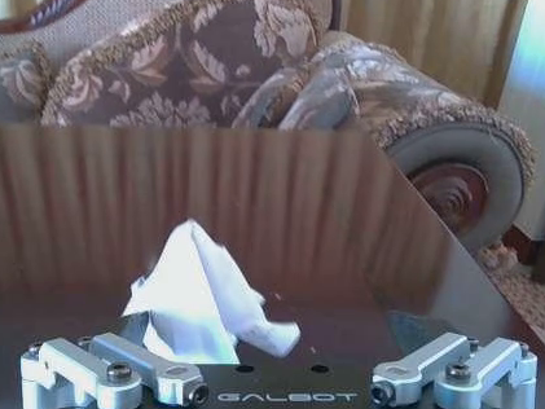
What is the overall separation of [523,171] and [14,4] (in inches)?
74.04

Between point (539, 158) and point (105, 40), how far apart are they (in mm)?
1427

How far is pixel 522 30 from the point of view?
6.051ft

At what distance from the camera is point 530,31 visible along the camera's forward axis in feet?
5.916

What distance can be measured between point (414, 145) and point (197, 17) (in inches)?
27.97

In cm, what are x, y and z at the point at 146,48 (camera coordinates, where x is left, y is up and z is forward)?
(32.6, 40.5, 129.7)

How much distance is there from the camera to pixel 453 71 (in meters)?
2.313

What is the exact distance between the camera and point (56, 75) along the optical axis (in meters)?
1.407

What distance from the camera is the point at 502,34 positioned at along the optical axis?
7.376 ft

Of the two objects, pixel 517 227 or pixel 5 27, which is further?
pixel 517 227

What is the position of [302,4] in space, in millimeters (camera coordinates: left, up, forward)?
(-78, 530, 1342)

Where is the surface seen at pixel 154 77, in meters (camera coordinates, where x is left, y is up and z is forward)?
(0.307, 0.333, 1.305)

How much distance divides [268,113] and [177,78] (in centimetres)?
39.5

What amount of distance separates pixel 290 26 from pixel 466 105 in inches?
23.33

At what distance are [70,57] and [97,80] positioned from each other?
230 millimetres

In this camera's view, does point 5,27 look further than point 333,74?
Yes

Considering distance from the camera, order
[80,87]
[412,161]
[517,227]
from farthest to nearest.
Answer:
1. [517,227]
2. [80,87]
3. [412,161]

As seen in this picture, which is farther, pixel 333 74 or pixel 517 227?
pixel 517 227

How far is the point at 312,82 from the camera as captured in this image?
101.2 centimetres

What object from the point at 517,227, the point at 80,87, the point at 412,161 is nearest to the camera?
the point at 412,161

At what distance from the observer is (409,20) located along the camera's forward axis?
2175 mm

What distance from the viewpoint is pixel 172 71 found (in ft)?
4.293

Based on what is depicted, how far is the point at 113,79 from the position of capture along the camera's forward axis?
1289 mm
